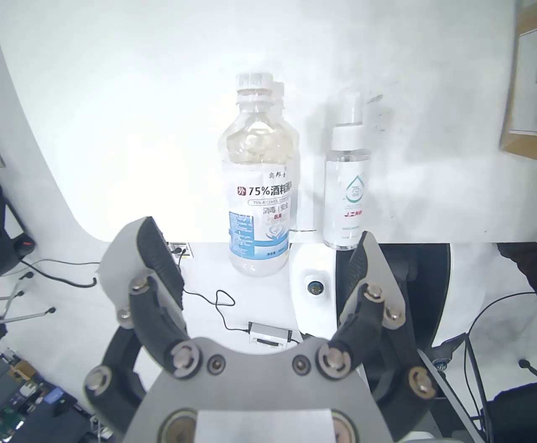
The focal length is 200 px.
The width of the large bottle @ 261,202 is 6.3 cm.
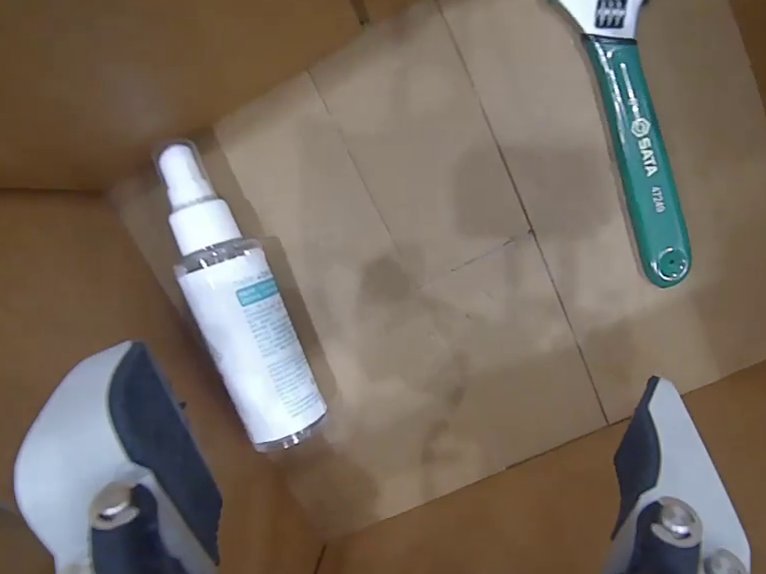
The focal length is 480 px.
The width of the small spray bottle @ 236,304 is 3.9 cm.
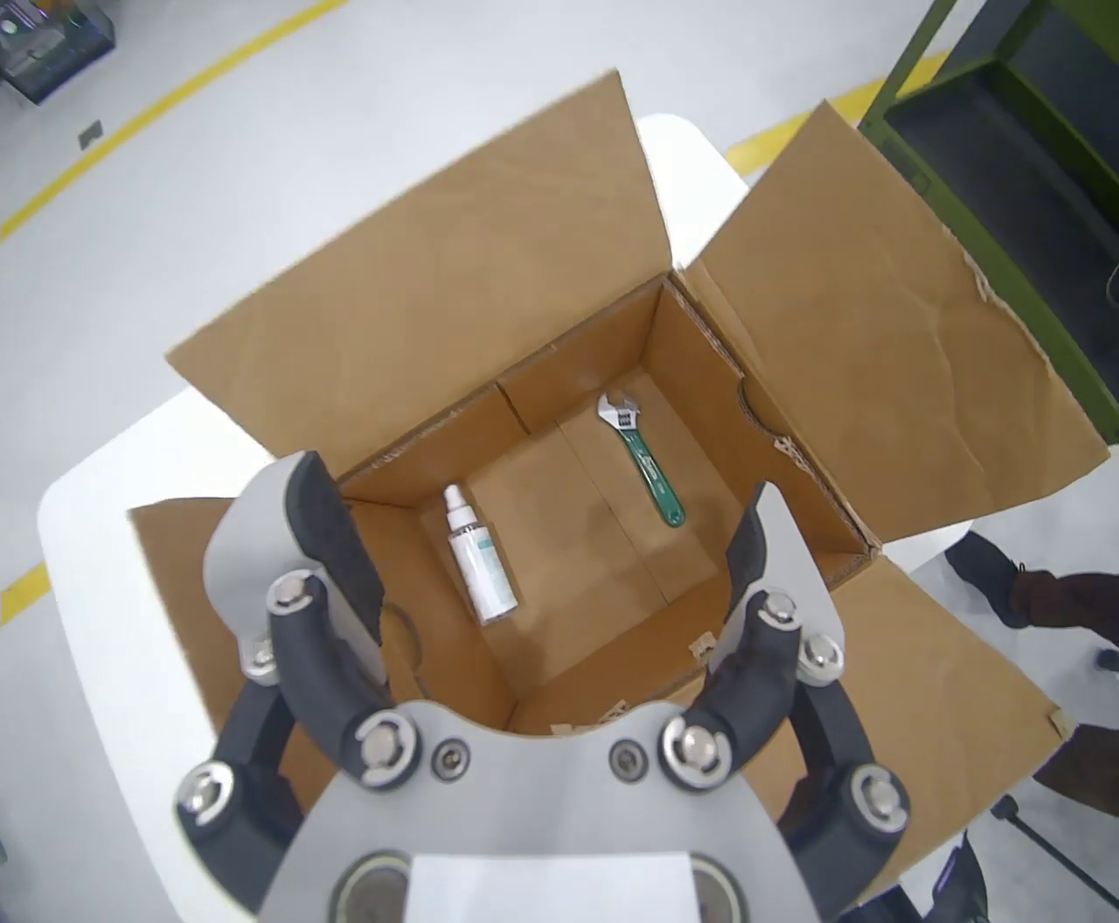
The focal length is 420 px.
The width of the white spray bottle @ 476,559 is 4.0 cm.
